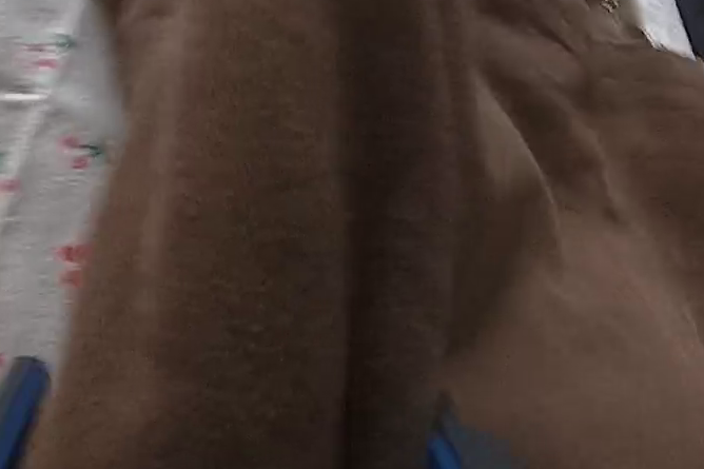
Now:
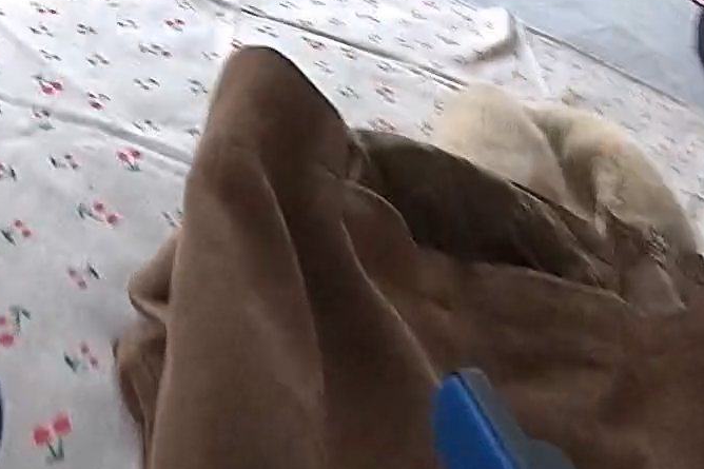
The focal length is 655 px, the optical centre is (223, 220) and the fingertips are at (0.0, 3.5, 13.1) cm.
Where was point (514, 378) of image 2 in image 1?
[491, 14]
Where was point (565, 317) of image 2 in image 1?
out of view
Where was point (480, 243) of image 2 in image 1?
out of view
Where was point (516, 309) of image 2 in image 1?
out of view
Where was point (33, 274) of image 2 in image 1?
out of view
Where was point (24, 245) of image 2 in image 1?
out of view
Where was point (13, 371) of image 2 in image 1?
out of view
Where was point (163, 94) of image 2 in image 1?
out of view
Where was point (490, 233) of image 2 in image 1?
out of view
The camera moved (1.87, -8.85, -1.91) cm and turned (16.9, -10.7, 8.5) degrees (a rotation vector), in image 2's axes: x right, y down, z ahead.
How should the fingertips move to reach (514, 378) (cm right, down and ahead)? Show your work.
Same point in image 1: (491, 14)
Lens distortion: too large to triangulate
Depth ~ 23.8 cm
Right of the camera ~ 11.6 cm
Down from the camera ~ 6.3 cm
From the fingertips = (right, down, depth) - fingertips = (11.6, 6.3, 23.8) - (0.0, 3.5, 13.1) = (11.6, 2.8, 10.7) cm
If I closed now, would that point be between the fingertips? no
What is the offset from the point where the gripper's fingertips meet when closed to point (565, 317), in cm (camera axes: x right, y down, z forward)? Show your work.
Same point in image 1: out of view, so can't triangulate
Depth ~ 25.7 cm
Right of the camera ~ 15.0 cm
Down from the camera ~ 4.3 cm
From the fingertips = (right, down, depth) - fingertips = (15.0, 4.3, 25.7) - (0.0, 3.5, 13.1) = (15.0, 0.8, 12.6) cm
If I closed now, would that point be between the fingertips? no
